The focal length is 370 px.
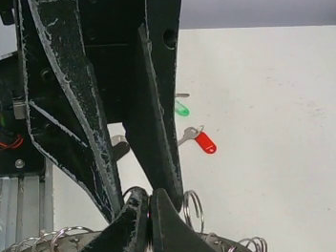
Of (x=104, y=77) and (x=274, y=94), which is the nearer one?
(x=104, y=77)

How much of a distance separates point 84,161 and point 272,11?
2.748 ft

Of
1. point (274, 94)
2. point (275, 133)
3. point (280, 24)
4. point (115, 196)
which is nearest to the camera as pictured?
point (115, 196)

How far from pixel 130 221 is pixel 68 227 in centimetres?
41.1

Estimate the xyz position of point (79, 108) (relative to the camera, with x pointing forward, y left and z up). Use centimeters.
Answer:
(15.7, 3.7, 0.7)

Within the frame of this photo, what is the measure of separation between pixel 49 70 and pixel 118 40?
0.04 meters

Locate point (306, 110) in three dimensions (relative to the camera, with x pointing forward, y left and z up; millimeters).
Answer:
(691, -252, 28)

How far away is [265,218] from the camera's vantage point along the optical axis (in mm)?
527

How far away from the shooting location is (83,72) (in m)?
0.16

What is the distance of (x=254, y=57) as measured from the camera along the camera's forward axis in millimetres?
780

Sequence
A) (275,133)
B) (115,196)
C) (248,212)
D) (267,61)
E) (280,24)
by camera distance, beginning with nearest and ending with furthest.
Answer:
1. (115,196)
2. (248,212)
3. (275,133)
4. (267,61)
5. (280,24)

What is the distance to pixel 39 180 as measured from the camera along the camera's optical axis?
1.742 ft

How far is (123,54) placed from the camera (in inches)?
7.64

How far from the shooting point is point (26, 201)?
0.50 m

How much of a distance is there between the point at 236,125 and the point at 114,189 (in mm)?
511

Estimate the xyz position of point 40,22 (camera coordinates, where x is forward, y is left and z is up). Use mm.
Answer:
(153, 52, 42)

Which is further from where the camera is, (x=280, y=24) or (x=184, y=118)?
(x=280, y=24)

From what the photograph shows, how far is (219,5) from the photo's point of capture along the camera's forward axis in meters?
0.87

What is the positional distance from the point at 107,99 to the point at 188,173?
0.38 m

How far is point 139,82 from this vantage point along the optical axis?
0.597ft

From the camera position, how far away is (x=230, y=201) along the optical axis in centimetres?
53.9

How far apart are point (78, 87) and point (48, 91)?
0.04 meters

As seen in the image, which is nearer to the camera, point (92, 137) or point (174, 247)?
point (174, 247)
